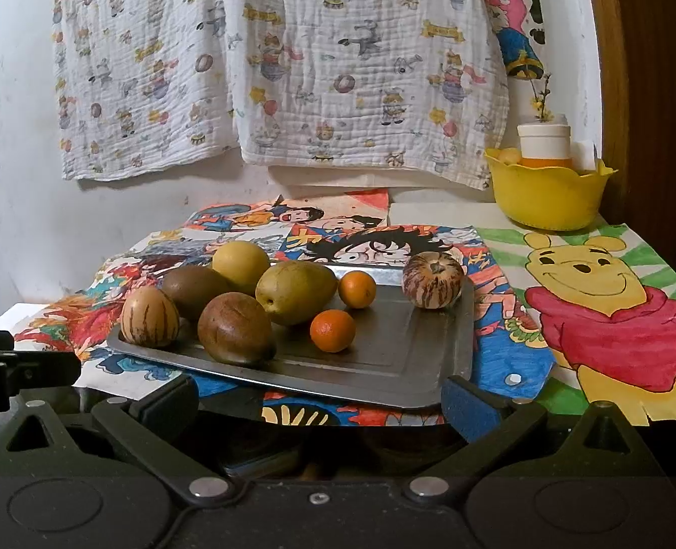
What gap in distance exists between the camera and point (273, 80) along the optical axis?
1.873 feet

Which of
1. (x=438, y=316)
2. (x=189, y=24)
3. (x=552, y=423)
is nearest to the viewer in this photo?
(x=552, y=423)

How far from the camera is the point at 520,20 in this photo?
48.6 centimetres

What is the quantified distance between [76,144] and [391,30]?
0.745m

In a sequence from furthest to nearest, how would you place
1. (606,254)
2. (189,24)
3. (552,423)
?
(189,24) > (606,254) > (552,423)

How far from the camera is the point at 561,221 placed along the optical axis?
453 millimetres

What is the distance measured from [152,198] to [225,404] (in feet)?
2.227

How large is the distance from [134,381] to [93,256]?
0.799 metres

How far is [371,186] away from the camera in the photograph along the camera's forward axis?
0.659 m

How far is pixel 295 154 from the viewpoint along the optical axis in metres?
0.623

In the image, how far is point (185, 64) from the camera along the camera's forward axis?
597 mm

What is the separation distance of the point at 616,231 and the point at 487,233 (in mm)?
209

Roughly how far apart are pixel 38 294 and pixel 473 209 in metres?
1.306

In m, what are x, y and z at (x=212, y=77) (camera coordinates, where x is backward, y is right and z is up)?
(-0.600, -0.226, 0.366)

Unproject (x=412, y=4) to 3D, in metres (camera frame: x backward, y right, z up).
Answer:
(-0.497, 0.128, 0.446)

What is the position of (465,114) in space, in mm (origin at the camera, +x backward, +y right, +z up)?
(-557, 212, 264)

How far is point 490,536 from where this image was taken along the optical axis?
3.9cm

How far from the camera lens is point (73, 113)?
0.674 meters

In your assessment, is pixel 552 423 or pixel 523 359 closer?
pixel 552 423

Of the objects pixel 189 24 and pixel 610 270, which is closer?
pixel 610 270

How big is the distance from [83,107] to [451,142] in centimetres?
80.0

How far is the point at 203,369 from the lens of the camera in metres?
0.244

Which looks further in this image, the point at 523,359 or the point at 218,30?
the point at 218,30
